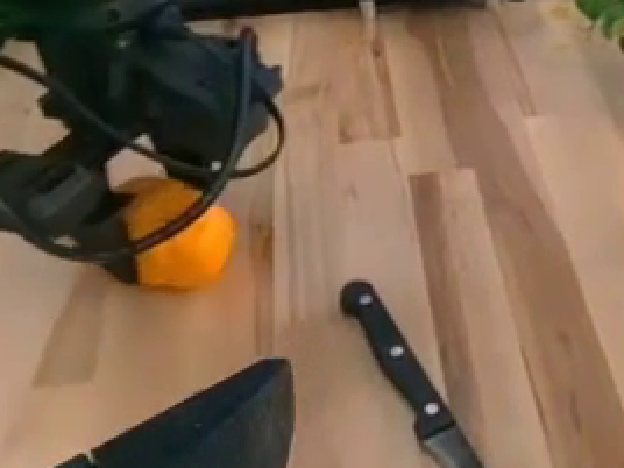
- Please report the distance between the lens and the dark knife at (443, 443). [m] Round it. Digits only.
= 0.36
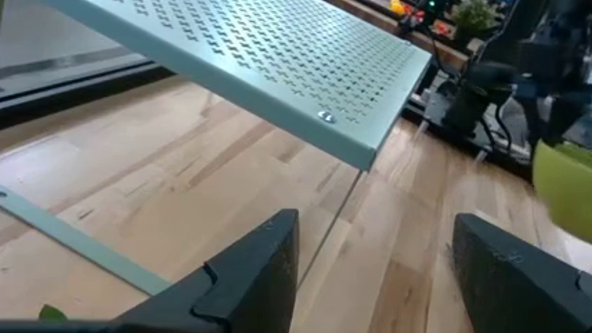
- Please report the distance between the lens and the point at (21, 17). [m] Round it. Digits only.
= 2.68
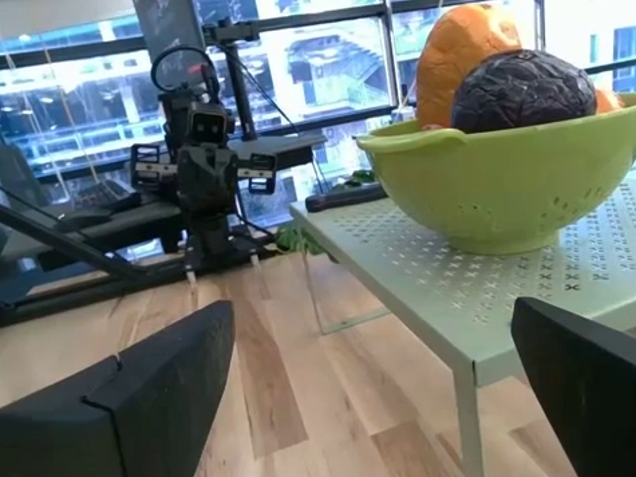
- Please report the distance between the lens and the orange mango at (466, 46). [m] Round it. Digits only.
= 0.23
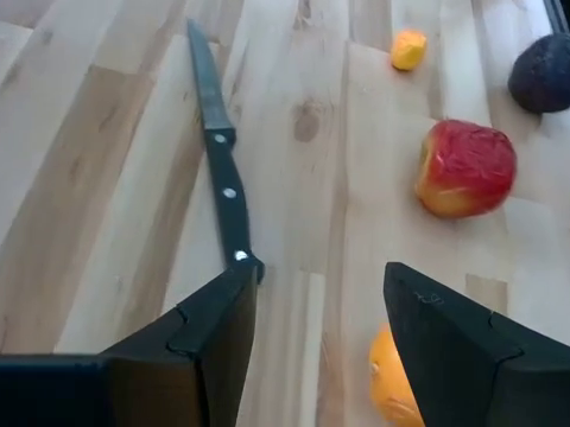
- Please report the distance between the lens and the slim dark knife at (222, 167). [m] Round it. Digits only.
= 0.24
